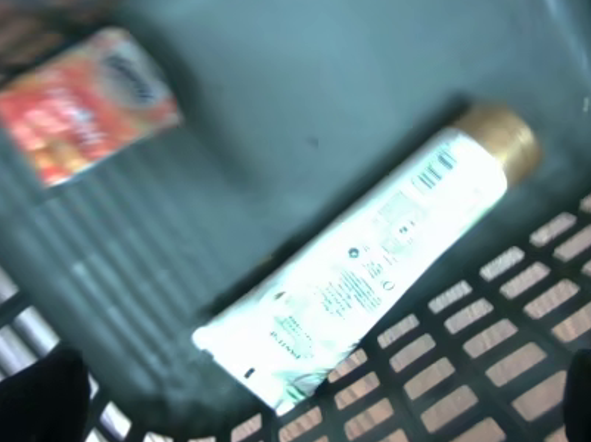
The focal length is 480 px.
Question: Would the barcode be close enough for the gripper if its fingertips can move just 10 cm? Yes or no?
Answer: no

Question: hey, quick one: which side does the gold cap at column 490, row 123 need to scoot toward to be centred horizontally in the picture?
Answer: left

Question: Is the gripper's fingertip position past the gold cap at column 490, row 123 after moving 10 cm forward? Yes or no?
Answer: no

